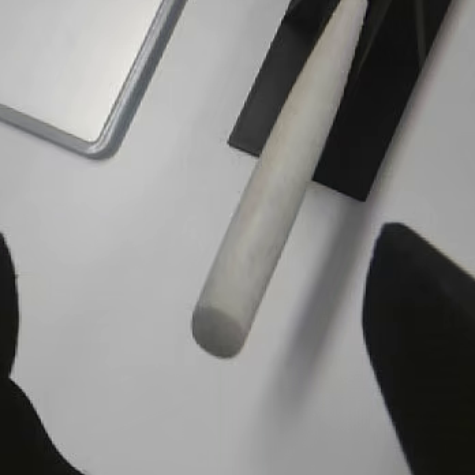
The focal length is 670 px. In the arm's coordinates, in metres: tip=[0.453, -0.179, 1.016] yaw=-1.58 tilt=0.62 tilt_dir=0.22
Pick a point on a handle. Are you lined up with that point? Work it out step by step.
Handle: at (261, 224)
Going straight down, the gripper lands at: (233, 273)
Gap right in the image ≈ 0.009 m
Gap up in the image ≈ 0.015 m
Image right, in the arm's axes = (cos(yaw), sin(yaw)) = (cos(-1.58), sin(-1.58)) = (-0.009, -1.000)
Image up, in the arm's axes = (-sin(yaw), cos(yaw)) = (1.000, -0.009)
Move = gap right * image right + gap up * image up = 0.009 * (-0.009, -1.000) + 0.015 * (1.000, -0.009) = (0.015, -0.009) m
New position = tip + move = (0.453, -0.179) + (0.015, -0.009) = (0.468, -0.188) m
Length of the move = sqrt(0.015^2 + (-0.009)^2) = 0.017 m
Lined up (within 0.02 m)? 0.017 < 0.02, so yes
